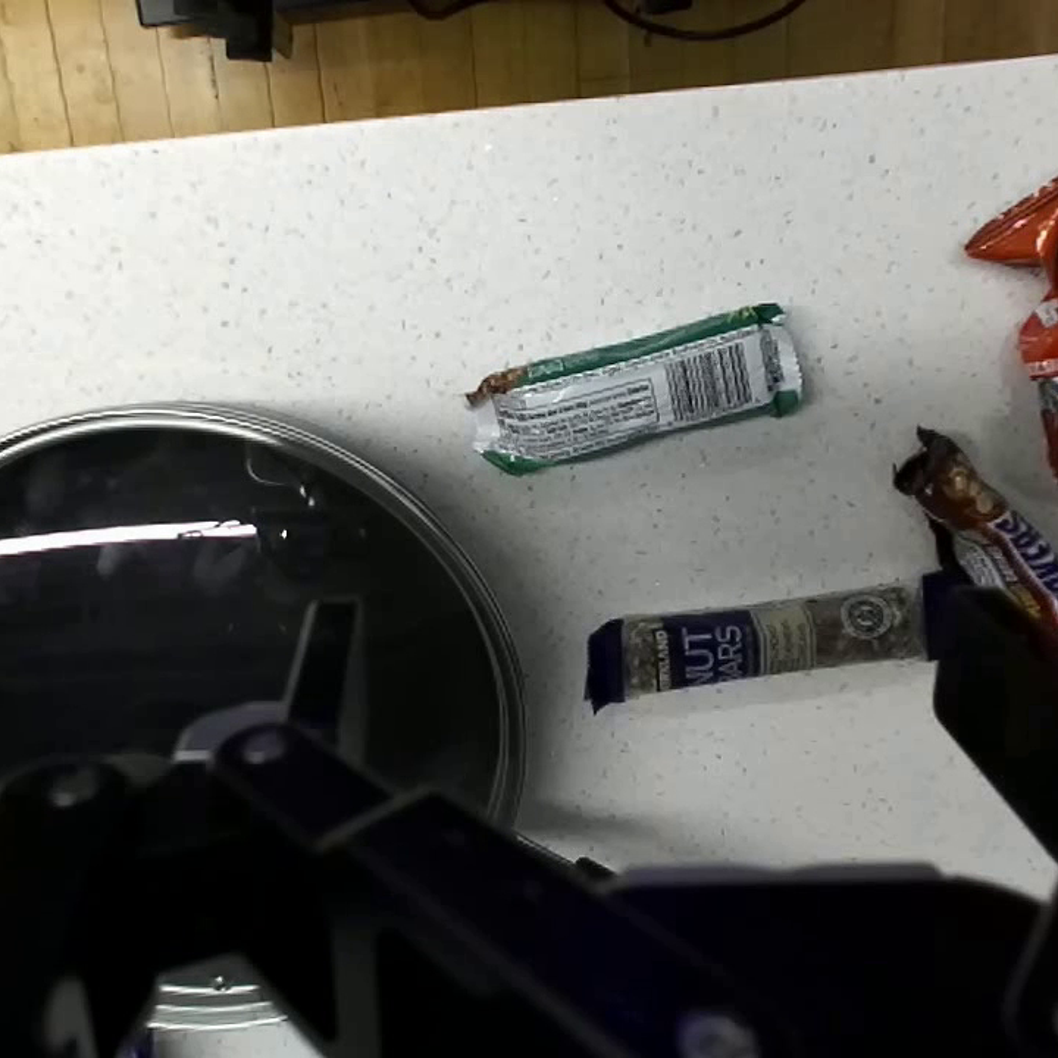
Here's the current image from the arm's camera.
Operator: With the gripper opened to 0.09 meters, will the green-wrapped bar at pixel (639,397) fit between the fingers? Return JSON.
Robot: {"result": true}
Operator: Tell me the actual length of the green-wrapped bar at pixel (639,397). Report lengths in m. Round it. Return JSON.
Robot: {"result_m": 0.13}
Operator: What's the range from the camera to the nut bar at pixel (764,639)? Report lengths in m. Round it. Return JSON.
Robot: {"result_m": 0.46}
